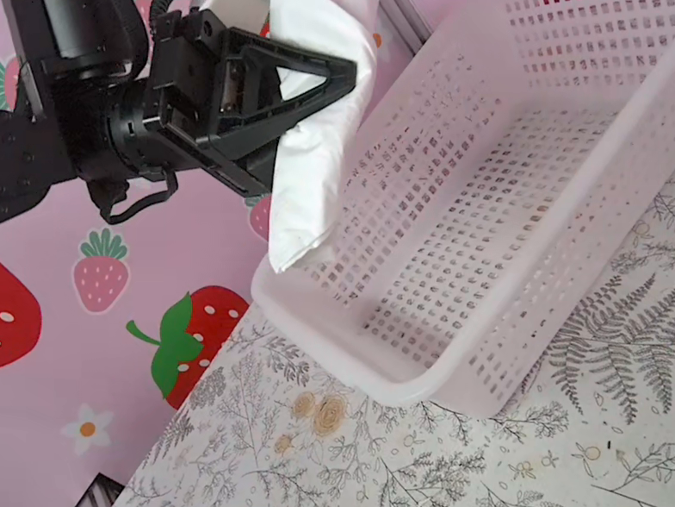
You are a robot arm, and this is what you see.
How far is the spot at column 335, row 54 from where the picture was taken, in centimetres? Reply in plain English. The distance from the camera to the spot at column 335, row 54 comes out to 31.7 centimetres.
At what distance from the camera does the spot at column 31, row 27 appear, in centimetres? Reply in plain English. The distance between the lens and the spot at column 31, row 27 is 33.6 centimetres.
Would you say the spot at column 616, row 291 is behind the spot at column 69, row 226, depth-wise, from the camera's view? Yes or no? No.
